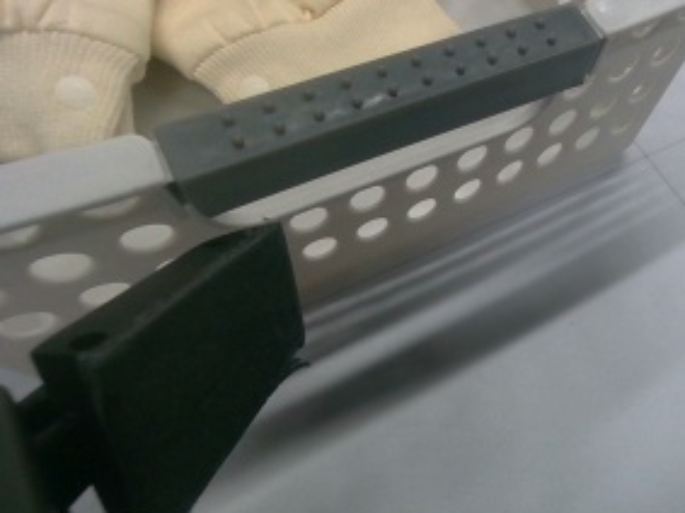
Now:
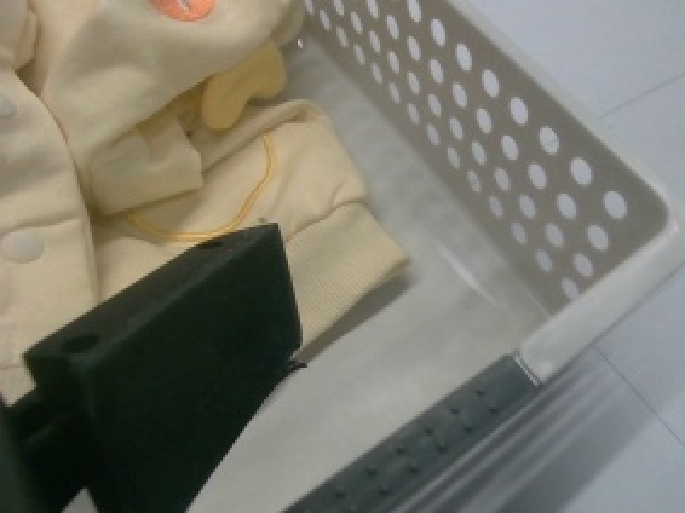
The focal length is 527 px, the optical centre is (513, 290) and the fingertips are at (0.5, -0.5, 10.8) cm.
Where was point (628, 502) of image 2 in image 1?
[663, 299]
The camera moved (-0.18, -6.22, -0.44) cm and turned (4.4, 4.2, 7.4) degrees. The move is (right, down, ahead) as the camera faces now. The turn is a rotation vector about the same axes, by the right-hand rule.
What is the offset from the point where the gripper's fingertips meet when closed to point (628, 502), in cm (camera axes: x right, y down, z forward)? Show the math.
Same point in image 1: (663, 299)
Lens distortion: small
Without the rotation = (663, 299) rotated by (-4.4, -4.2, -7.4) degrees = (625, 322)
Parallax in y = 322 − 502 = -180 px
Pixels from centre = 322 − 290 = 32 px
Depth = (focal length × move down − pixels from centre × move ahead) ÷ parallax = (527 × (-6.22) − 32 × (-0.44)) ÷ (-180) = (-3277.94 − (-14.08)) ÷ (-180) = -3263.86 ÷ (-180) = 18.1 cm
Right of the camera = (x − centre x) × depth ÷ focal length = (628 − 513) × 18.1 ÷ 527 = 3.9 cm
Down from the camera = (y − centre y) × depth ÷ focal length = (502 − 290) × 18.1 ÷ 527 = 7.3 cm
Offset = (right, down, depth) − fingertips = (3.9, 7.3, 18.1) − (0.5, -0.5, 10.8) = (3.4, 7.8, 7.3) cm
Is that point where the fingertips would close? no
